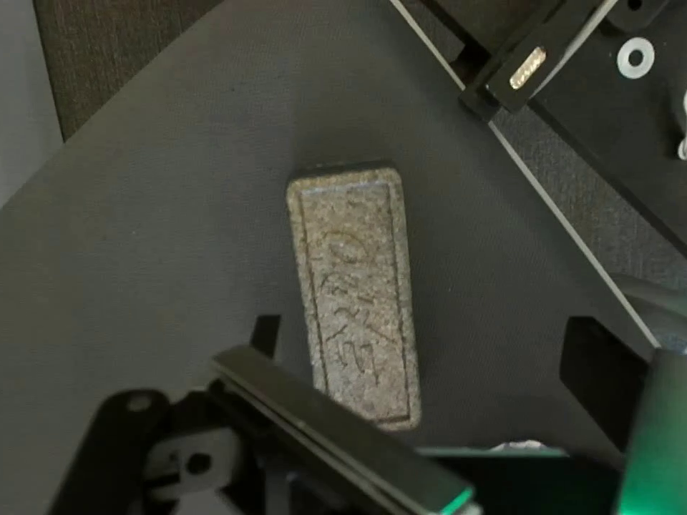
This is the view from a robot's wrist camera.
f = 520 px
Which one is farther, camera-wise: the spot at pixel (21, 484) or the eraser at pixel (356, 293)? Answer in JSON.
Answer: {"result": "spot at pixel (21, 484)"}
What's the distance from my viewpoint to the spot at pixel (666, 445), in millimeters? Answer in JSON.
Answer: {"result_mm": 89}
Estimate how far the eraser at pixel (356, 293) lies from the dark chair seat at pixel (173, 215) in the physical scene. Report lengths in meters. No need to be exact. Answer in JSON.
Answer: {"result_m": 0.10}
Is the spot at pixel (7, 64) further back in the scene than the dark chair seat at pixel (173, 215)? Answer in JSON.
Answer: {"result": true}
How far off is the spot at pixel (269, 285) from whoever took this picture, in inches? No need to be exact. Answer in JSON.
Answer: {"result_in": 11}
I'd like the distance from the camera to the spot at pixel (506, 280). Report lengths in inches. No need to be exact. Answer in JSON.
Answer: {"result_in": 11}
